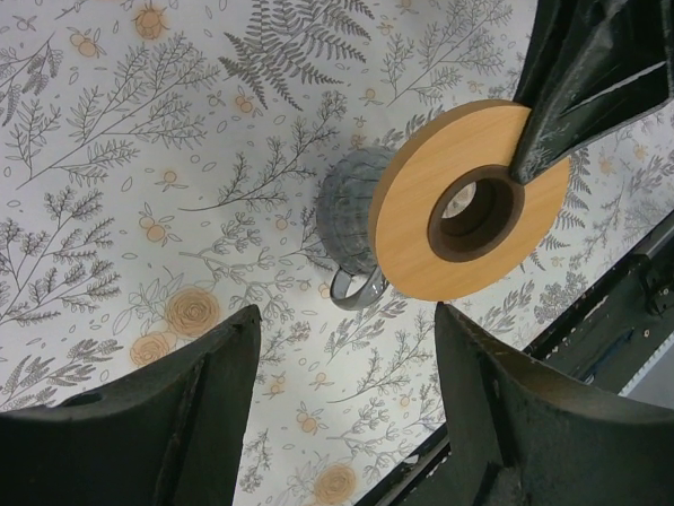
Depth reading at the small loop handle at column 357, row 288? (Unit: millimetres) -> ~384 mm.
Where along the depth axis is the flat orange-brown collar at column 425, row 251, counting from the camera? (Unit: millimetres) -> ~239 mm.
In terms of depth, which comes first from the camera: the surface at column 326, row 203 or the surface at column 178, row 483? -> The surface at column 178, row 483.
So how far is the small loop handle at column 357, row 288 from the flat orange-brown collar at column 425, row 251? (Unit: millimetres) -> ~152 mm.
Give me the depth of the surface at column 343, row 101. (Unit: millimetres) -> ~369 mm.
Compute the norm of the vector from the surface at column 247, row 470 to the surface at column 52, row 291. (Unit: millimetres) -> ~203 mm.
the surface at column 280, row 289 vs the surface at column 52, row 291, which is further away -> The surface at column 280, row 289.
